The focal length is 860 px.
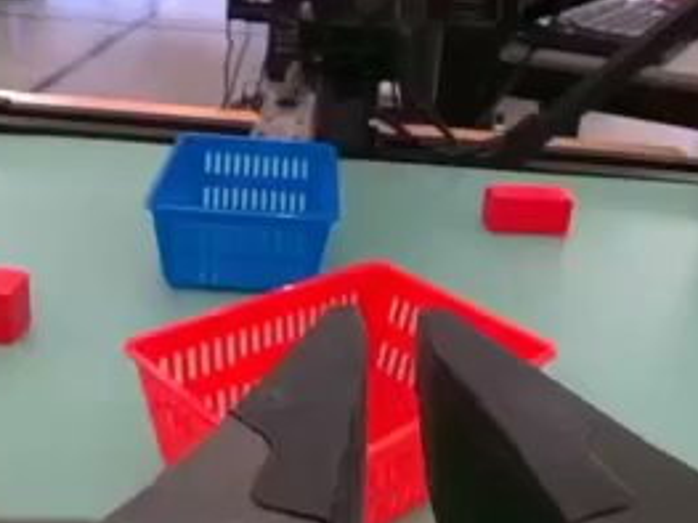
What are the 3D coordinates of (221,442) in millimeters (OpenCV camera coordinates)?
(-11, 15, 72)

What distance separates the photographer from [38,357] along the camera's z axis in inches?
17.14

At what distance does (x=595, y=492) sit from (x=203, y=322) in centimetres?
31.9

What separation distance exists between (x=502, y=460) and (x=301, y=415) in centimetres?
1.8

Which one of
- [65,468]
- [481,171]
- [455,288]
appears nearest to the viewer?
[65,468]

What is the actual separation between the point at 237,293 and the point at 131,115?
343mm

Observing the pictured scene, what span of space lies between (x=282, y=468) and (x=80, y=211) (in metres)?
0.57

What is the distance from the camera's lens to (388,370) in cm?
43.5

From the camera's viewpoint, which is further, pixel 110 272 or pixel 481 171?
pixel 481 171

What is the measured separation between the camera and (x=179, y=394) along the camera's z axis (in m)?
0.32

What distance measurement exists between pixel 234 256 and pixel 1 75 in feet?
13.04

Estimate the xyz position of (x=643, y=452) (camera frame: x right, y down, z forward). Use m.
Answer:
(0.023, 0.015, 0.070)

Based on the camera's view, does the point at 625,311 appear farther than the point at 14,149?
No

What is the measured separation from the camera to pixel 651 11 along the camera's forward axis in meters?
1.10

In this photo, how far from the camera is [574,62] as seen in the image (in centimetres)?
96.9

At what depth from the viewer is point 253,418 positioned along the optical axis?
3.00 inches

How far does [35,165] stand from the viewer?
67.8 centimetres

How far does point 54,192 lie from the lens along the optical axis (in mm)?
630

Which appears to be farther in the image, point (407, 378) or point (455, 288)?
point (455, 288)

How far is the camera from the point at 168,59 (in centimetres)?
436.3

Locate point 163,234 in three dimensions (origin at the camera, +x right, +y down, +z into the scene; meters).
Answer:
(-0.108, -0.016, 0.494)

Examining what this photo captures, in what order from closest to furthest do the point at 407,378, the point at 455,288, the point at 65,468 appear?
1. the point at 65,468
2. the point at 407,378
3. the point at 455,288

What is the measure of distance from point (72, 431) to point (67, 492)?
4.1 centimetres
